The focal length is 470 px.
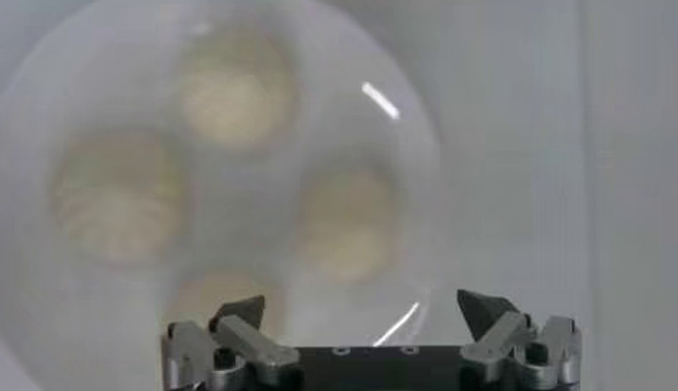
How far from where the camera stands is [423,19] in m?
0.404

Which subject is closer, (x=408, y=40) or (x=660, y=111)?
(x=408, y=40)

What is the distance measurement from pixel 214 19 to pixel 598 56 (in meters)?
0.379

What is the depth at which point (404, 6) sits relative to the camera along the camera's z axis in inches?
15.68

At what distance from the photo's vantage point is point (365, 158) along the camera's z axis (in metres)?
0.370

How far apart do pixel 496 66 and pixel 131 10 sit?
0.304 m

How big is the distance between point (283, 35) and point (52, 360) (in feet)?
0.857

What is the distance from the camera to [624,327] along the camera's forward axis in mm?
462

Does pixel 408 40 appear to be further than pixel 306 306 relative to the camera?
Yes

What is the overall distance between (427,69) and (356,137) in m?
0.094

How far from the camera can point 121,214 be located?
30.7 centimetres

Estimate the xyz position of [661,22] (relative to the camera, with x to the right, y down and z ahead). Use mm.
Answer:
(353, -189, 509)

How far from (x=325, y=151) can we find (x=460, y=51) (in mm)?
160

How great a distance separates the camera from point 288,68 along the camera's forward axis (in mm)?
348

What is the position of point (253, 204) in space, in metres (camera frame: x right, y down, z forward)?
(-0.061, 0.007, 0.341)

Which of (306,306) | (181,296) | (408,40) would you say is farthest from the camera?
(408,40)

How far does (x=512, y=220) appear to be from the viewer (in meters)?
0.425

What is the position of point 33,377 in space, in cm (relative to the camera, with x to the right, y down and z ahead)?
(-18.5, 11.0, 28.5)

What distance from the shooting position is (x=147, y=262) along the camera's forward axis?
31.3 centimetres

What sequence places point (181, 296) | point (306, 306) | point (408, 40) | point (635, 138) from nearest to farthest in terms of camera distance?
point (181, 296) → point (306, 306) → point (408, 40) → point (635, 138)

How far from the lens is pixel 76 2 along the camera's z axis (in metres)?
0.309

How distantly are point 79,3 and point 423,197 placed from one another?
0.280 metres

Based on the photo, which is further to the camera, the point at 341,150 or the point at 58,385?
the point at 341,150
